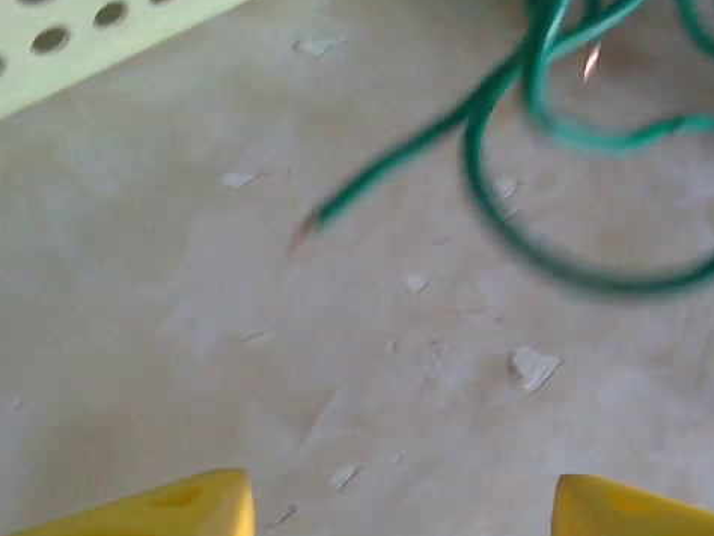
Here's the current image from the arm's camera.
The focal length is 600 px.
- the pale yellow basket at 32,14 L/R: left
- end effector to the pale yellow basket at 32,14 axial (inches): 2.3
